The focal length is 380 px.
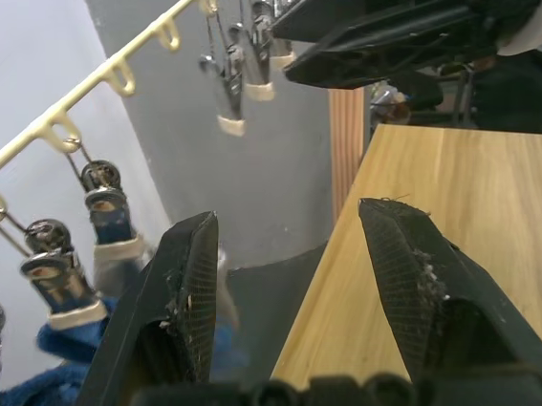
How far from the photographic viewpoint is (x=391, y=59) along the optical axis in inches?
5.37

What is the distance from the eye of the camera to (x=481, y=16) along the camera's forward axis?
5.15 inches

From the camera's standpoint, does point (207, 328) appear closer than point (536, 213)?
Yes

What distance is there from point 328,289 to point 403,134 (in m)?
0.300

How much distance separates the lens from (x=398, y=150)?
516 millimetres

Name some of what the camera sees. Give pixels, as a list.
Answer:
- free silver clips (232, 75)

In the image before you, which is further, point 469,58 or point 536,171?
point 536,171

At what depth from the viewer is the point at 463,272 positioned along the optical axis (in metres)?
0.069

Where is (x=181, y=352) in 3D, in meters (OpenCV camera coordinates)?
(-0.016, 0.026, 0.067)

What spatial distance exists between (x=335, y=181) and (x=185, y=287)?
494mm

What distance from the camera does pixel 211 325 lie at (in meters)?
0.085

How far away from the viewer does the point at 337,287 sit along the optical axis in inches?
14.03

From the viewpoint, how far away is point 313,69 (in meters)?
0.142

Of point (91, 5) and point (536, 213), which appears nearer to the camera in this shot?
point (536, 213)

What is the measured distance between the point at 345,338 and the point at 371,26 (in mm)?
258

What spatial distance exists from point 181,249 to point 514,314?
6.2cm

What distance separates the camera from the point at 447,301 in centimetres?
6.5

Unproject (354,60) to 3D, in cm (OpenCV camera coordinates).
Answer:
(3.0, -5.2, 13.7)
